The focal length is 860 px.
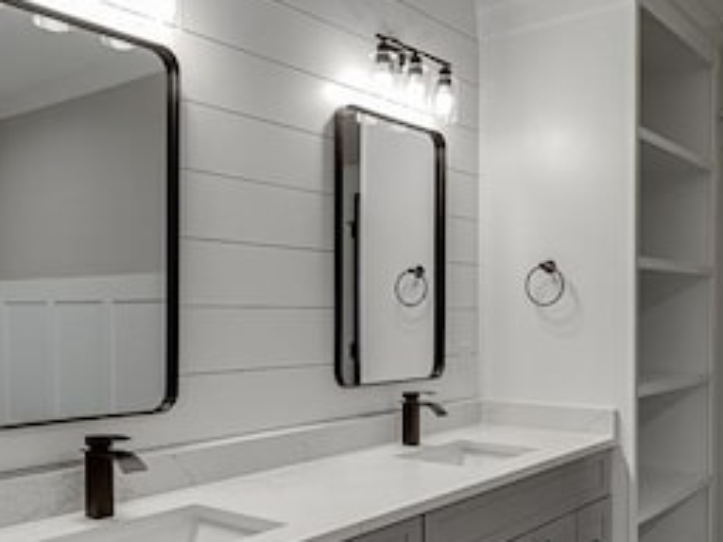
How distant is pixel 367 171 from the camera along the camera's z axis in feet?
8.95

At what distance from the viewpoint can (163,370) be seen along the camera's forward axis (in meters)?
2.03

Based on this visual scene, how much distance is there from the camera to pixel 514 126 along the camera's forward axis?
3.27 metres

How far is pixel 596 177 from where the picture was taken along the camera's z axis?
3.06 metres

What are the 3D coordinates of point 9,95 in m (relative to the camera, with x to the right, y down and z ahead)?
(-0.72, -0.35, 1.75)

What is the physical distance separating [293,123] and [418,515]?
116 centimetres

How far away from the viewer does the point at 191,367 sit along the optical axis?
2.13 meters

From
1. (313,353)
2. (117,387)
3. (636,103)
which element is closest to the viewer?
(117,387)

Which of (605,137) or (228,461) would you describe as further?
(605,137)

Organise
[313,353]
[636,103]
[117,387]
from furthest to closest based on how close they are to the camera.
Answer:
[636,103] → [313,353] → [117,387]

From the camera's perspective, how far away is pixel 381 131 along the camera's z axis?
2788mm

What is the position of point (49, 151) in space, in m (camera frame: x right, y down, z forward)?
(-0.67, -0.25, 1.84)

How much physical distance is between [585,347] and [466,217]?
2.13 ft

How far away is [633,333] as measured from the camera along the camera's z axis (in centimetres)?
296

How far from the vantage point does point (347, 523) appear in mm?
1737

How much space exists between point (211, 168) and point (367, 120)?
0.68 m

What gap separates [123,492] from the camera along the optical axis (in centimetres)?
190

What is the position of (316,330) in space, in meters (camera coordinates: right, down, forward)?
(-0.14, 0.18, 2.53)

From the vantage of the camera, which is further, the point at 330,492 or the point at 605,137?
the point at 605,137

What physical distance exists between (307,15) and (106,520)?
1.55 meters

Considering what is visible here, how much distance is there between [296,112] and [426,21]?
0.84 m

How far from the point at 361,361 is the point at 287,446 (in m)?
0.42
